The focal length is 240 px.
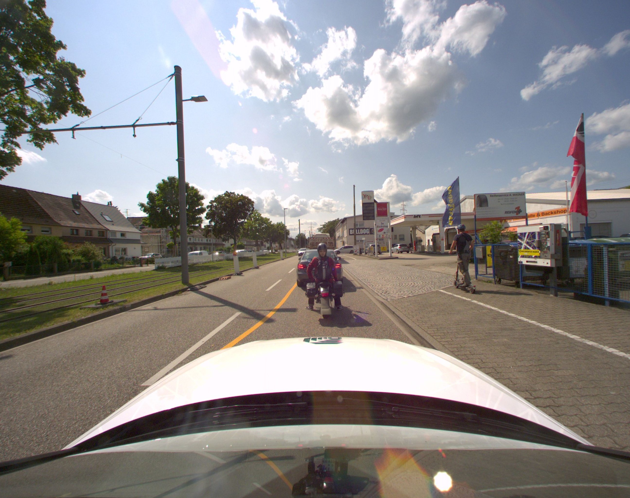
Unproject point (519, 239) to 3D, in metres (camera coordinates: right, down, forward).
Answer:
(5.51, -0.22, 6.49)

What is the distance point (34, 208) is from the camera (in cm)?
2957

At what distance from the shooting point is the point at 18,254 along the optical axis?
861 inches

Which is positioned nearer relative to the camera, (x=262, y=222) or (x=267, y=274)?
(x=267, y=274)

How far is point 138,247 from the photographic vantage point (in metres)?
43.0

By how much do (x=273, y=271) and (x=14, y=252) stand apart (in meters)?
25.9

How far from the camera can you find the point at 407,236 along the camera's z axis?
197 ft

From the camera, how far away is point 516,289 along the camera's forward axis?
22.2 ft

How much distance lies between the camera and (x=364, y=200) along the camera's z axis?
26.0 m

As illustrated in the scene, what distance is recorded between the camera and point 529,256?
622 cm

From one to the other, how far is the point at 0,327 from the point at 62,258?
2277cm

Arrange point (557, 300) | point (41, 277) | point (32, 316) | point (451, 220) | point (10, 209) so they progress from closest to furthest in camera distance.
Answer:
1. point (557, 300)
2. point (32, 316)
3. point (451, 220)
4. point (41, 277)
5. point (10, 209)

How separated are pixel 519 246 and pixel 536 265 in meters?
0.66

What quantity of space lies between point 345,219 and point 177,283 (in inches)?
1665

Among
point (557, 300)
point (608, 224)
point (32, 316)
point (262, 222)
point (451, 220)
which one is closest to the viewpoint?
point (557, 300)

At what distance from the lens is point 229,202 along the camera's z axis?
4075 centimetres

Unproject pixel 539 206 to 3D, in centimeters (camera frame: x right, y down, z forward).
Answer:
(2250, -418, 2414)

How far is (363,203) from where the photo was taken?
2619 cm

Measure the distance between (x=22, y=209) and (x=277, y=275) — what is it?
36738 millimetres

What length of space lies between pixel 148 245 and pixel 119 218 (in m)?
7.95

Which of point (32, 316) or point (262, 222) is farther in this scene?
point (262, 222)

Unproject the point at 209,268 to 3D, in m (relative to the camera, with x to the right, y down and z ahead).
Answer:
(-10.32, 1.92, 22.16)

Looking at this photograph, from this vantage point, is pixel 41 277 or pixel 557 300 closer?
pixel 557 300
